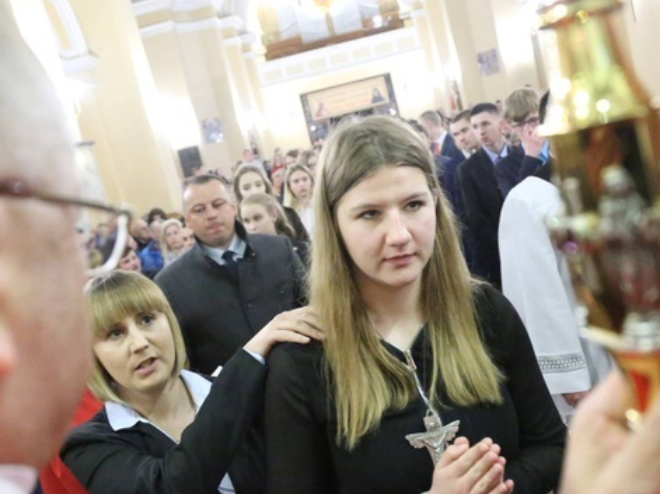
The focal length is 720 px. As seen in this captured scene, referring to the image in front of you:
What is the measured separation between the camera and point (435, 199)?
1.95 metres

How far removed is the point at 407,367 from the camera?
1690 mm

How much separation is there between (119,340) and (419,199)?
1023 mm

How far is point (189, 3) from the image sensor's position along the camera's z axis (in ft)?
57.7

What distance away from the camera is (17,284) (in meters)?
0.73

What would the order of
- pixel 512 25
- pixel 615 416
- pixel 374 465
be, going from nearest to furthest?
pixel 615 416 < pixel 374 465 < pixel 512 25

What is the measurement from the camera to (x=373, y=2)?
117 feet

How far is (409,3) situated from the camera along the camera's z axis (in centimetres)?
2763

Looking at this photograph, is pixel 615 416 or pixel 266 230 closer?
pixel 615 416

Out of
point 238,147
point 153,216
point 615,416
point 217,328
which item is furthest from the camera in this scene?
point 238,147

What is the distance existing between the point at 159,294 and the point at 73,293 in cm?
155

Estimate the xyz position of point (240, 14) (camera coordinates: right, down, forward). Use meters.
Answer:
(-3.25, -8.43, 26.29)

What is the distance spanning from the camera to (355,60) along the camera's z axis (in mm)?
31812

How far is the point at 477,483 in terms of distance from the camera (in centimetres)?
145

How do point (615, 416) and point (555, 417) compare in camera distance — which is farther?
point (555, 417)

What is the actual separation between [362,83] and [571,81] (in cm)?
3232

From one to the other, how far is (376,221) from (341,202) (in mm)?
117

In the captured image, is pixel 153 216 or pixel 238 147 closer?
pixel 153 216

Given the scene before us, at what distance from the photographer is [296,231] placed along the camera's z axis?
503 cm

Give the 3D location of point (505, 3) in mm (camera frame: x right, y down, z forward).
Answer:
(4005, -5570, 16450)

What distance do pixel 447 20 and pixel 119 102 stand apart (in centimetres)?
938

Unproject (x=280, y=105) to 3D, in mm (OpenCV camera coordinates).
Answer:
(-2155, -6228, 31813)

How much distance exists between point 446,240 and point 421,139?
311 mm
